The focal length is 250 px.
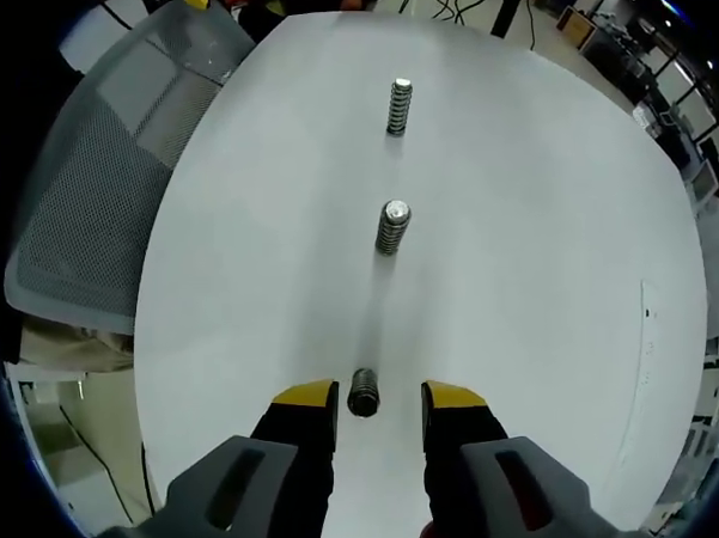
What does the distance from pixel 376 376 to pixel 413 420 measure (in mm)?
43

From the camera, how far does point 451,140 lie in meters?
0.199

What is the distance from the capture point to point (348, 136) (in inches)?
7.89

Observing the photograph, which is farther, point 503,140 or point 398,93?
point 503,140

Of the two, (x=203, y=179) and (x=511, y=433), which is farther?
(x=203, y=179)

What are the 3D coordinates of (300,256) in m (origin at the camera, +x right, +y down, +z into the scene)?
(-0.042, -0.009, 0.178)

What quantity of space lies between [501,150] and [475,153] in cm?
3.4

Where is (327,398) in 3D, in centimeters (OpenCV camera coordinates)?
(-1.4, 5.3, 9.4)

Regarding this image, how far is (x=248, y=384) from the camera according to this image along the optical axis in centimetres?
15.9

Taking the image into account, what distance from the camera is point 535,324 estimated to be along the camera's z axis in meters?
0.164

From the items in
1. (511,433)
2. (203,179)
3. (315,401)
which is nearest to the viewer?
(315,401)

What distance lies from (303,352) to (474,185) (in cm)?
18.6

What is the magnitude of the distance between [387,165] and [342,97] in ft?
0.327

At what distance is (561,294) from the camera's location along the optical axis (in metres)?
0.168

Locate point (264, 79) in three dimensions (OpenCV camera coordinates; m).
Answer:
(-0.118, -0.228, 0.227)

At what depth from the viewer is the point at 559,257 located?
17.5 cm

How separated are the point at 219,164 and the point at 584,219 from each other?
0.370 m

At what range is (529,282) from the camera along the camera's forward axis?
0.171 meters

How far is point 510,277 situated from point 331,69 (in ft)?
0.940

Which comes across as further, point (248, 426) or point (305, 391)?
point (248, 426)

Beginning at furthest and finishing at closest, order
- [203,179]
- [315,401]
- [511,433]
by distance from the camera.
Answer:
1. [203,179]
2. [511,433]
3. [315,401]

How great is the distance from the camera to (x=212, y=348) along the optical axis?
16.4cm

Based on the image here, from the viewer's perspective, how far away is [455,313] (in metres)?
0.168
